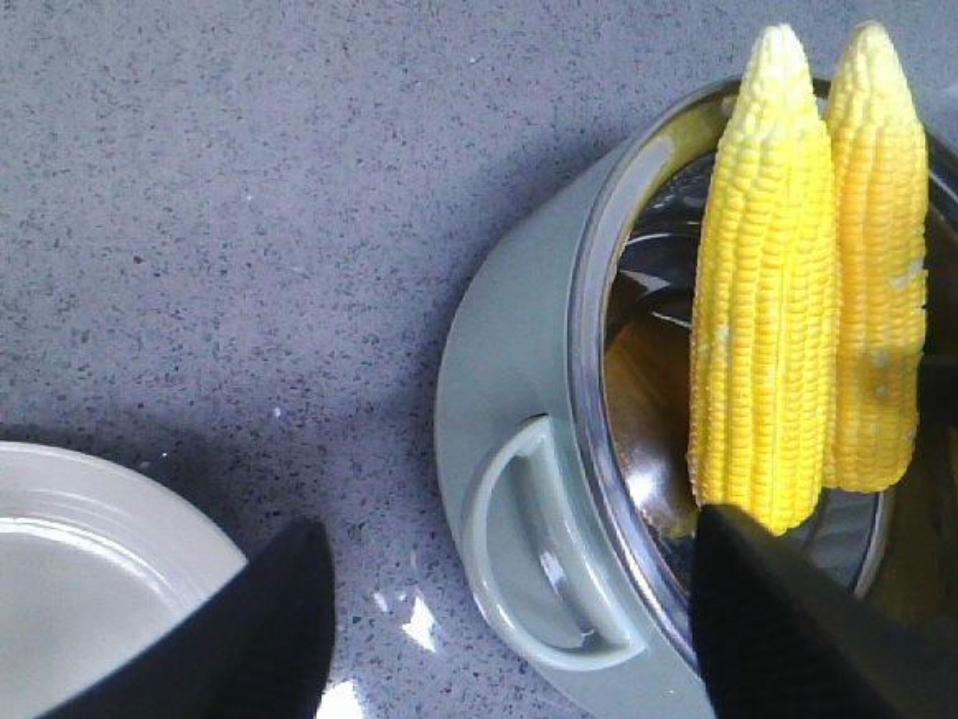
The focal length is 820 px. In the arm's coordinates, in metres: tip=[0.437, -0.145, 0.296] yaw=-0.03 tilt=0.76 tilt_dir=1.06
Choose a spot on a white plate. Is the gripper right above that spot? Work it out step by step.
White plate: at (108, 556)
Spot straight below the gripper: (264, 581)
Error right in the image ≈ -0.053 m
Error up in the image ≈ 0.008 m
Image right, in the arm's axes = (cos(yaw), sin(yaw)) = (cos(-0.03), sin(-0.03)) = (1.000, -0.030)
Image up, in the arm's axes = (-sin(yaw), cos(yaw)) = (0.030, 1.000)
Move = error right · image right + error up · image up = -0.053 · (1.000, -0.030) + 0.008 · (0.030, 1.000) = (-0.053, 0.010) m
Goal = tip + move = (0.437, -0.145) + (-0.053, 0.010) = (0.384, -0.135) m
Distance to move = √((-0.053)² + 0.010²) = 0.054 m
Lined up (within 0.02 m)? 0.054 ≥ 0.02, so no
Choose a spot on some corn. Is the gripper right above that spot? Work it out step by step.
Corn: at (764, 304)
Spot straight below the gripper: (264, 581)
Error right in the image ≈ 0.130 m
Error up in the image ≈ 0.089 m
Image right, in the arm's axes = (cos(yaw), sin(yaw)) = (cos(-0.03), sin(-0.03)) = (1.000, -0.030)
Image up, in the arm's axes = (-sin(yaw), cos(yaw)) = (0.030, 1.000)
Move = error right · image right + error up · image up = 0.130 · (1.000, -0.030) + 0.089 · (0.030, 1.000) = (0.133, 0.085) m
Goal = tip + move = (0.437, -0.145) + (0.133, 0.085) = (0.570, -0.060) m
Distance to move = √(0.133² + 0.085²) = 0.158 m
Lined up (within 0.02 m)? 0.158 ≥ 0.02, so no
